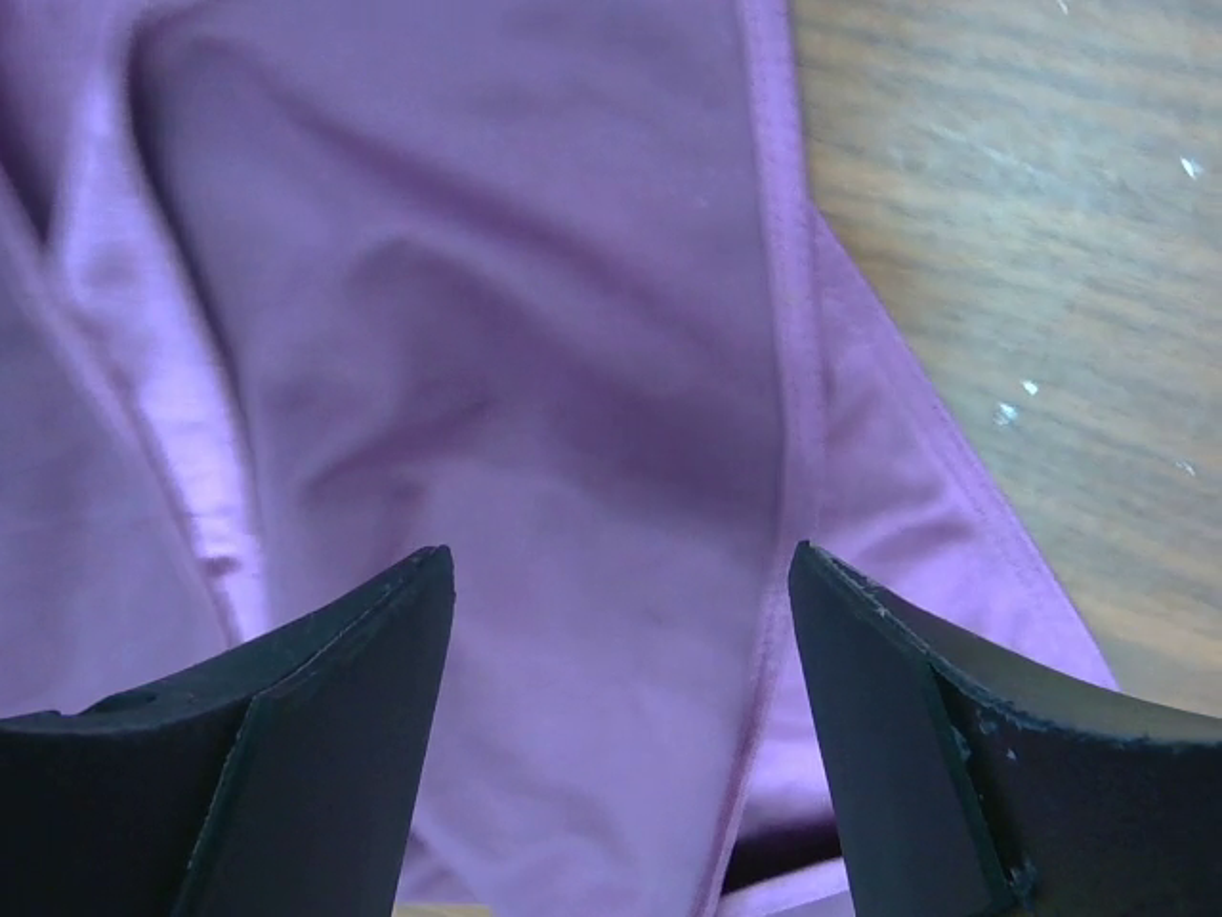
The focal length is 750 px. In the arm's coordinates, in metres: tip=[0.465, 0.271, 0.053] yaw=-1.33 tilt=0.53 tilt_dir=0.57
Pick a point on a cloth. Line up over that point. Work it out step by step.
Cloth: at (379, 277)
Spot straight below the gripper: (643, 501)
Error right in the image ≈ -0.058 m
Error up in the image ≈ 0.050 m
Image right, in the arm's axes = (cos(yaw), sin(yaw)) = (cos(-1.33), sin(-1.33)) = (0.238, -0.971)
Image up, in the arm's axes = (-sin(yaw), cos(yaw)) = (0.971, 0.238)
Move = error right × image right + error up × image up = -0.058 × (0.238, -0.971) + 0.050 × (0.971, 0.238) = (0.035, 0.068) m
New position = tip + move = (0.465, 0.271) + (0.035, 0.068) = (0.500, 0.339) m
Length of the move = √(0.035² + 0.068²) = 0.076 m
Lined up before the move (within 0.02 m)? 0.076 ≥ 0.02, so no
